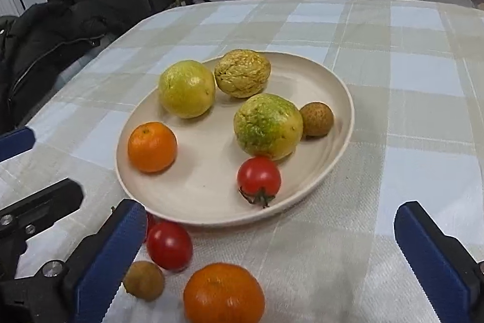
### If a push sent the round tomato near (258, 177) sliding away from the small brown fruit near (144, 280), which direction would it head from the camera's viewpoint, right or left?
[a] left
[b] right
b

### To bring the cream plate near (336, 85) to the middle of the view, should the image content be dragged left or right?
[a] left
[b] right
a

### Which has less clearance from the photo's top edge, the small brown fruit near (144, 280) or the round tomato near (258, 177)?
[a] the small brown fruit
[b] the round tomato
b

